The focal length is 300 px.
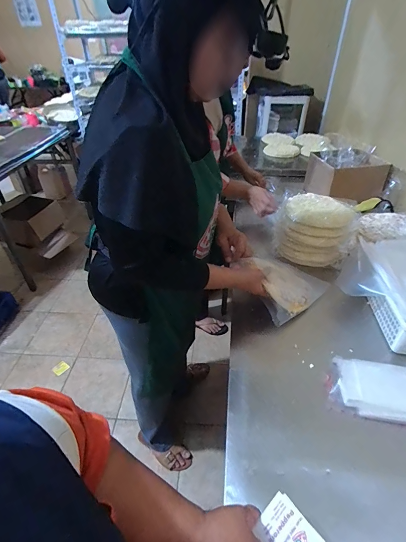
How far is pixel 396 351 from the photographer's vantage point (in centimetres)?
66.8

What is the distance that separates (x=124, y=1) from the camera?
1.583ft

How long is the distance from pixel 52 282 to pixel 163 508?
1962 mm

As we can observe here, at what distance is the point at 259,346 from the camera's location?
689 millimetres

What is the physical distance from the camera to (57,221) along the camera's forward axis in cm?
203.1

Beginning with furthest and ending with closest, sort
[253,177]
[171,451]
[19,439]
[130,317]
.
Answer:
[253,177]
[171,451]
[130,317]
[19,439]

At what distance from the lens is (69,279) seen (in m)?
1.94

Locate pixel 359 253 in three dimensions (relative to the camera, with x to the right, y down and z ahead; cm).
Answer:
(42.4, -4.8, 80.4)

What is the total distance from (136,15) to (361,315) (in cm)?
78.8

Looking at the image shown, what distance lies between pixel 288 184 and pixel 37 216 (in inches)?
60.76

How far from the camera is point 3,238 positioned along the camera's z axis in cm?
187.2

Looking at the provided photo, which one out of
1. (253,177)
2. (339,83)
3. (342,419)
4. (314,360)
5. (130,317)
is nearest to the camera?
(342,419)

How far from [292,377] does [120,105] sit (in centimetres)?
61.1

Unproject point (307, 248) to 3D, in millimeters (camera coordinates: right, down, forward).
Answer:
(317, -68, 904)

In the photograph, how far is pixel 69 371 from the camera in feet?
4.92

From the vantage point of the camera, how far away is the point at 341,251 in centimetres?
91.2

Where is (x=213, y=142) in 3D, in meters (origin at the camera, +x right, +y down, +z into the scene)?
(0.036, -0.427, 0.989)

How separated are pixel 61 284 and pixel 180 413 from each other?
113.2cm

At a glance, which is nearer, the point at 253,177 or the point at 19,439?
the point at 19,439

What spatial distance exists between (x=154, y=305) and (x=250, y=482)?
0.44 meters

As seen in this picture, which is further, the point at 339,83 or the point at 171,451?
the point at 339,83

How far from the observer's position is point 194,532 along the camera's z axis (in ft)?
1.11

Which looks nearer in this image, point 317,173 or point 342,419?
point 342,419
